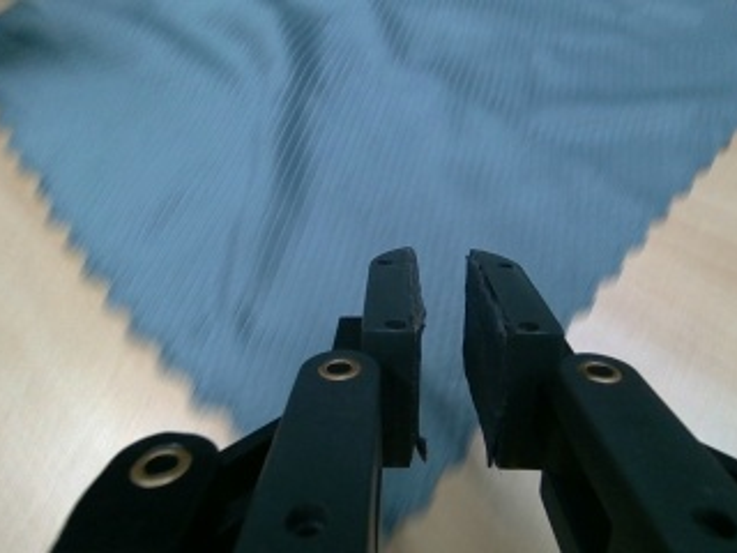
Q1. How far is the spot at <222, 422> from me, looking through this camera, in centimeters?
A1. 12.5 centimeters

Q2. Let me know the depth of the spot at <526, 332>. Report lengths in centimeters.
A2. 7.2 centimeters

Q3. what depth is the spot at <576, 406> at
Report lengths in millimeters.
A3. 63 millimeters

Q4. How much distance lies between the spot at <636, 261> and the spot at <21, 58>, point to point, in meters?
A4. 0.234 meters

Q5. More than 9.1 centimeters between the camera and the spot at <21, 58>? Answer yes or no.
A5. yes

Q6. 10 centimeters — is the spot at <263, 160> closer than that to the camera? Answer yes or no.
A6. no

